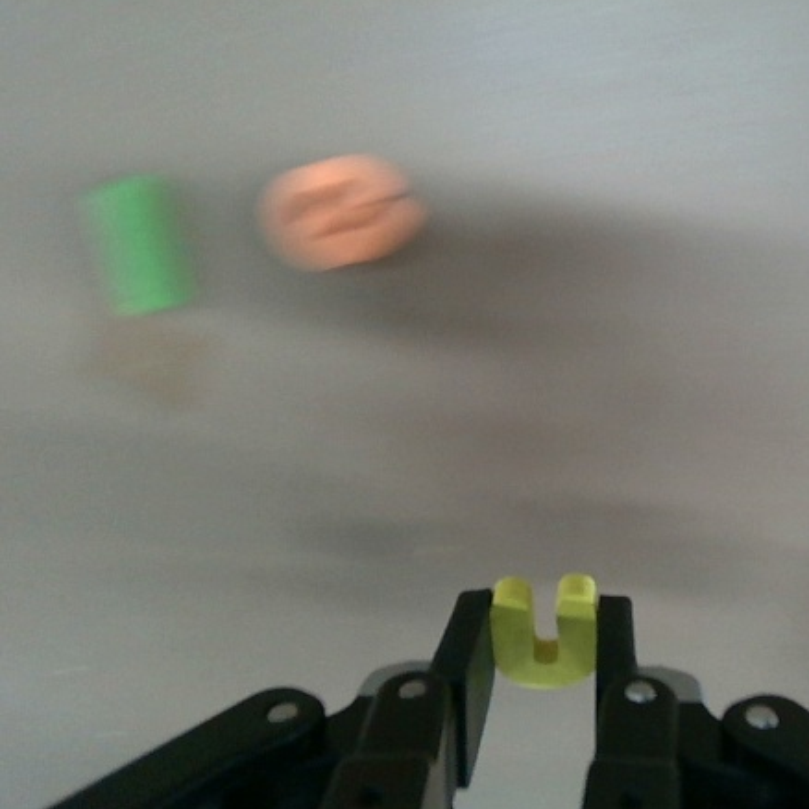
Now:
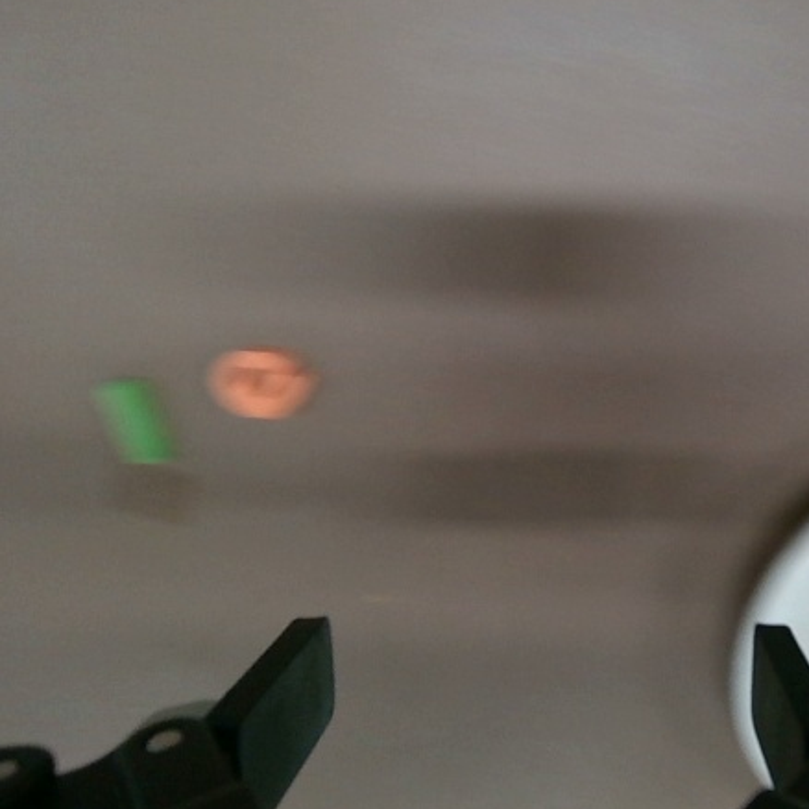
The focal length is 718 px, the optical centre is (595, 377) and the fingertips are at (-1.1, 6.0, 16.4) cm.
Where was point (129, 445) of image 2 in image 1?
[123, 283]
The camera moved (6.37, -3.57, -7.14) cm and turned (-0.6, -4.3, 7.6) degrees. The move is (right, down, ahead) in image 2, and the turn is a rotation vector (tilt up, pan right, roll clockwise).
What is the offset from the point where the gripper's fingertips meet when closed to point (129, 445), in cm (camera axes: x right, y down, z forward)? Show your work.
Same point in image 1: (123, 283)
Lens distortion: small
Without the rotation = (123, 283) rotated by (0.6, 4.3, -7.6) degrees = (188, 337)
Disparity in y = 337 - 445 = -108 px
Pixels from centre = 337 - 377 = -40 px
Depth = (focal length * move down - pixels from centre * move ahead) / disparity = (718 * (-3.57) - (-40) * (-7.14)) / (-108) = (-2563.26 - 285.6) / (-108) = -2848.86 / (-108) = 26.4 cm
Right of the camera ≈ -17.4 cm
Down from the camera ≈ 2.5 cm
Offset = (right, down, depth) - fingertips = (-17.4, 2.5, 26.4) - (-1.1, 6.0, 16.4) = (-16.3, -3.5, 10.0) cm
Is that point where the fingertips would close? no
